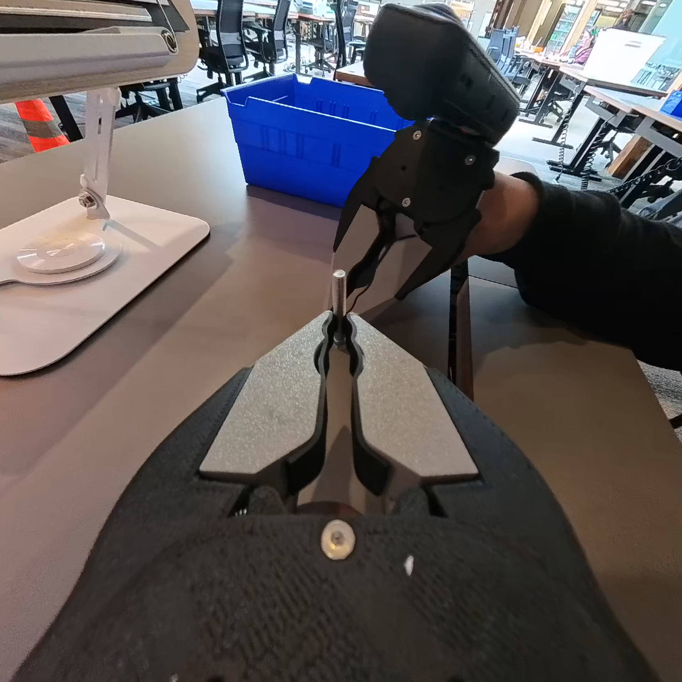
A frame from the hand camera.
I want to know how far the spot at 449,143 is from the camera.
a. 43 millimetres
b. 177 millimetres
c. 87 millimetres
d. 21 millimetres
b
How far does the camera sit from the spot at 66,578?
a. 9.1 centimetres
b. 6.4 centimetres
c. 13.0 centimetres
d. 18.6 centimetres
c
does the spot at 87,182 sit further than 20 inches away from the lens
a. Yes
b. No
b
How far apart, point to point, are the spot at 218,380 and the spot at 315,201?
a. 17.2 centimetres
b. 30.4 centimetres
b
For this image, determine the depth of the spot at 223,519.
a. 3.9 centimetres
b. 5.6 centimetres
b
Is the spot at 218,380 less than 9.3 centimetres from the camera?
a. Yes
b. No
b
